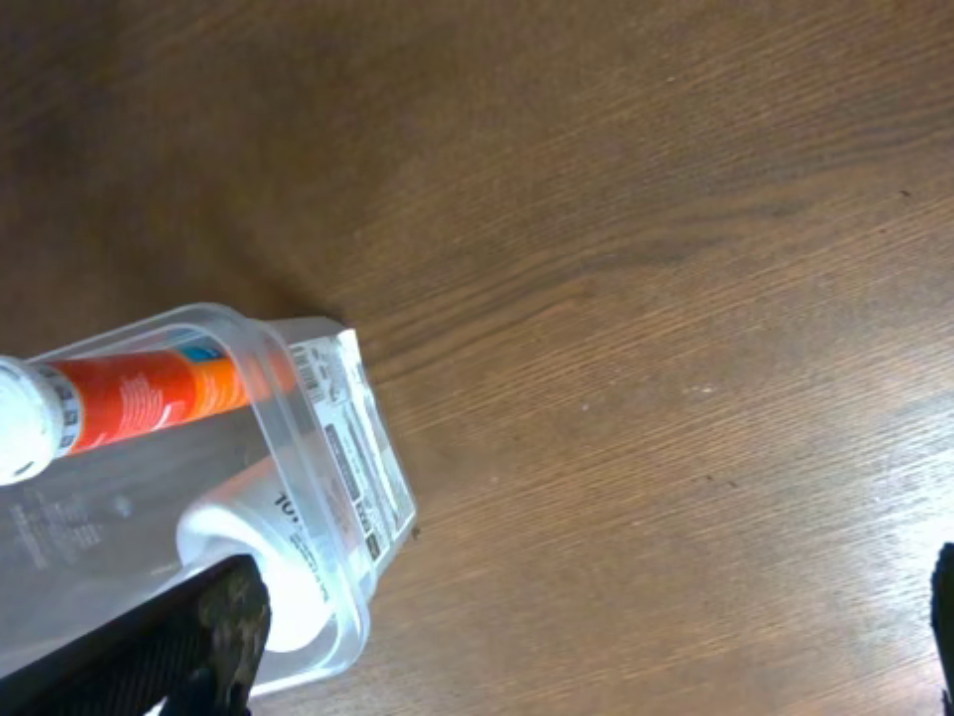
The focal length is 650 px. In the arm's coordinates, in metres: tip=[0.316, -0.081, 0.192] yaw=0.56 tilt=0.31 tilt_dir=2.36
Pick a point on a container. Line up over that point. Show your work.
Container: at (251, 486)
Going straight down, the gripper lands at: (610, 375)
Offset right in the image ~ -0.126 m
Offset up in the image ~ -0.030 m
Image right, in the arm's axes = (cos(yaw), sin(yaw)) = (cos(0.56), sin(0.56)) = (0.847, 0.531)
Image up, in the arm's axes = (-sin(yaw), cos(yaw)) = (-0.531, 0.847)
Move = offset right * image right + offset up * image up = -0.126 * (0.847, 0.531) + (-0.030) * (-0.531, 0.847) = (-0.091, -0.092) m
Goal = tip + move = (0.316, -0.081) + (-0.091, -0.092) = (0.225, -0.173) m
Distance to move = sqrt((-0.091)**2 + (-0.092)**2) = 0.129 m
Lined up before moving (within 0.02 m)? 0.129 >= 0.02, so no
